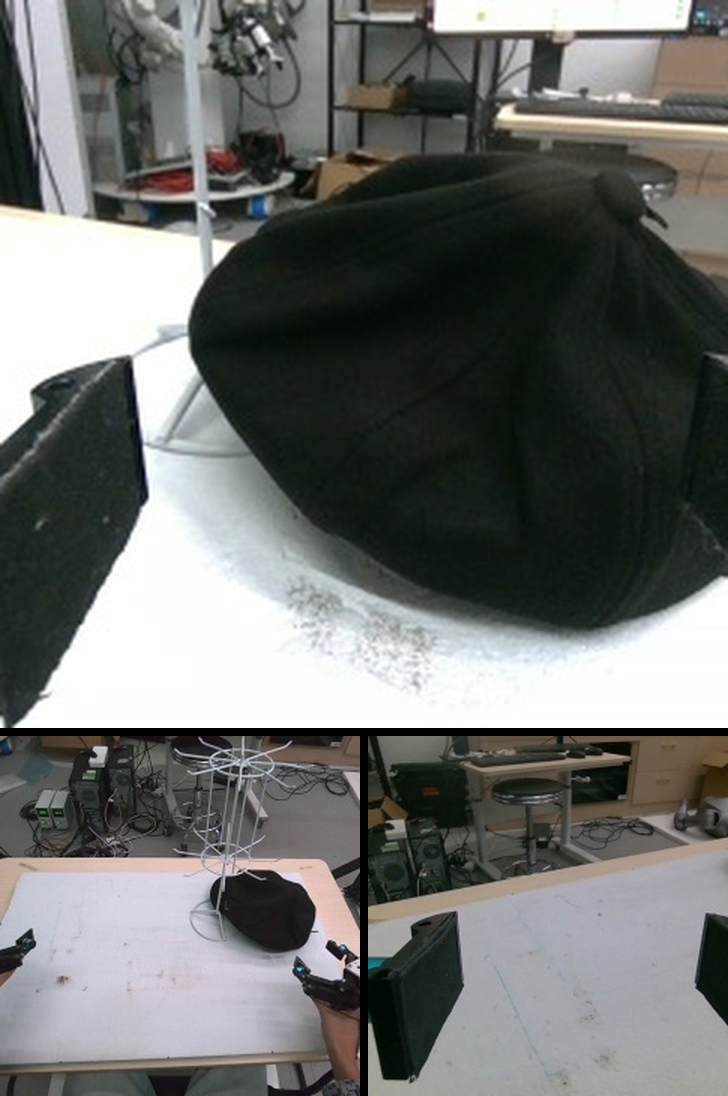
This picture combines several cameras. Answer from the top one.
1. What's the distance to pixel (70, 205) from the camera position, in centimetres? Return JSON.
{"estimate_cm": 235.0}
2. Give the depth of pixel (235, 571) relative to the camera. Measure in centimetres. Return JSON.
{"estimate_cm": 22.0}
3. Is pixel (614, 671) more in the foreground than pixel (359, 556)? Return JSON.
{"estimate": true}
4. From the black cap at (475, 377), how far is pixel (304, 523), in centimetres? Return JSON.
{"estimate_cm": 8.5}
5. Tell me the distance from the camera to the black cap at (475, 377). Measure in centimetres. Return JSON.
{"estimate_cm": 21.3}
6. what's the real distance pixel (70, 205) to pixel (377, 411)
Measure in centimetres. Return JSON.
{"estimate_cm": 246.4}
